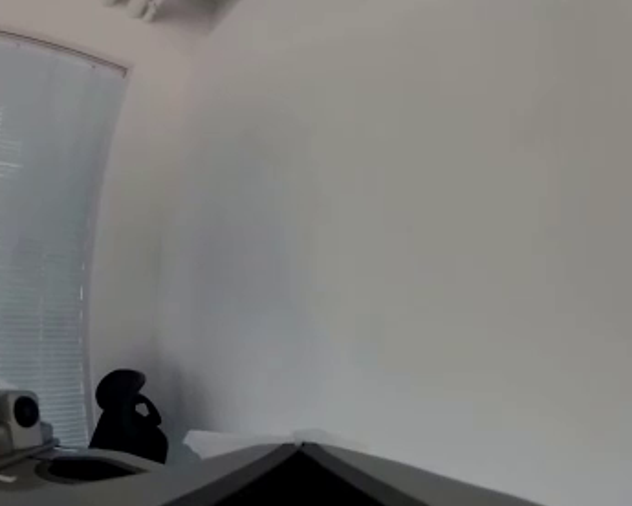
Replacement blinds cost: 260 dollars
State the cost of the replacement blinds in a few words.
260 dollars
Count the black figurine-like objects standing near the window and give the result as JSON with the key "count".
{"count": 1}
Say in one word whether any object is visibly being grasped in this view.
No
From this vantage point, how far off is the spot at (363,257)? I need it in cm.
approximately 49.0 centimeters
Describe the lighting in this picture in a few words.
Dim and greyish
Measured from the camera, is the spot at (184,340) farther than the spot near (121,413)? (Y/N)
Y
Give the depth of the spot at (455,129) relative to the camera. I need it in cm.
approximately 42.0 centimeters
